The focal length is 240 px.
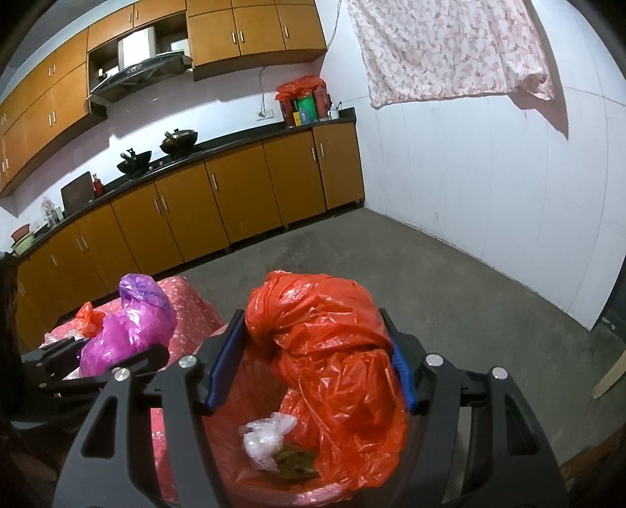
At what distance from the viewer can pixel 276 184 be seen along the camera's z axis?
166.3cm

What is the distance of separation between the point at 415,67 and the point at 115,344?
1535 mm

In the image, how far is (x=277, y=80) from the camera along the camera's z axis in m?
1.789

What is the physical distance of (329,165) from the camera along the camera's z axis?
174.3 cm

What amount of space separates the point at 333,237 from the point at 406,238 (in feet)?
1.628

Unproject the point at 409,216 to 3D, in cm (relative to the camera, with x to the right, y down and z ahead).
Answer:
(66.6, -26.2, 153.3)

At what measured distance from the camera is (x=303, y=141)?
1.597 metres

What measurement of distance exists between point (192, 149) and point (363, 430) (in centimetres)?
201.4

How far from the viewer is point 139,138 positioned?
1.517 m

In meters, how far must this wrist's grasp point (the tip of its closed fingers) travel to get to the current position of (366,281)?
1.074

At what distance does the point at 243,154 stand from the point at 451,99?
1.314 m

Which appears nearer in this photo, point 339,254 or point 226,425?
point 226,425

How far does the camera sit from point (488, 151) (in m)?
0.797

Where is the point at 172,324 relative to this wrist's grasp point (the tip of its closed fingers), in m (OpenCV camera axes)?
(-0.109, 0.018, 0.029)

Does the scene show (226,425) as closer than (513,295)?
Yes

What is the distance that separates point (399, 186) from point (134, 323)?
164.3 cm

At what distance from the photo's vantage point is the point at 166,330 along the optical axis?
0.149 metres

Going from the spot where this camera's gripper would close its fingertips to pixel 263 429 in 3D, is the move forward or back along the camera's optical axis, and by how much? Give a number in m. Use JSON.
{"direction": "forward", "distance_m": 0.149}

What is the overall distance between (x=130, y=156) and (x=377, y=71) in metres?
1.809

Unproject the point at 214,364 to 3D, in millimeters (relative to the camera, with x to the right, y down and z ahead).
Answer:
(-34, 38, 73)

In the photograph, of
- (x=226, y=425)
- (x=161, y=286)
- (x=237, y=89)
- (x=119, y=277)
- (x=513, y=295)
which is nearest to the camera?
(x=226, y=425)

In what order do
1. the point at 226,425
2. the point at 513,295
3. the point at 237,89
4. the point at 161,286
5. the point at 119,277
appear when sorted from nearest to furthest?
the point at 226,425 < the point at 161,286 < the point at 513,295 < the point at 119,277 < the point at 237,89

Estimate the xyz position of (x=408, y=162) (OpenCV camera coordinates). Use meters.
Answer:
(0.605, -0.577, 1.346)

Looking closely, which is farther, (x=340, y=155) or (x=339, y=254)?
(x=340, y=155)

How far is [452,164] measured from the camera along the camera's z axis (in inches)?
40.77

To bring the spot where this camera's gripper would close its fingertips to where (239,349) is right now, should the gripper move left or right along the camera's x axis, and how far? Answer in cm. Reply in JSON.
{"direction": "left", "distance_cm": 3.2}

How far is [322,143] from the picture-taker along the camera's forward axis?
1654 mm
